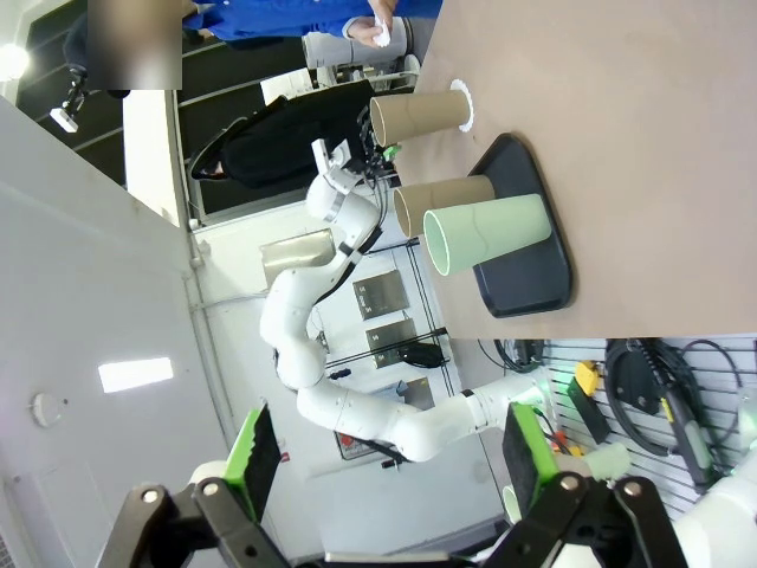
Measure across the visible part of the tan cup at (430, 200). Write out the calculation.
True span ≈ 15.8 cm
Opposite edges: (398, 216), (482, 176)
Span in the image = √((482 − 398)² + (216 − 176)²) = 93 px
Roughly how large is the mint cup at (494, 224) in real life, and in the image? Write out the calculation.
True span ≈ 16.6 cm
Opposite edges: (428, 245), (544, 209)
Span in the image = √((544 − 428)² + (245 − 209)²) = 121 px
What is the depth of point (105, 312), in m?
2.279
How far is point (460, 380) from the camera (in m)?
4.065
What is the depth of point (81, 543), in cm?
136.3
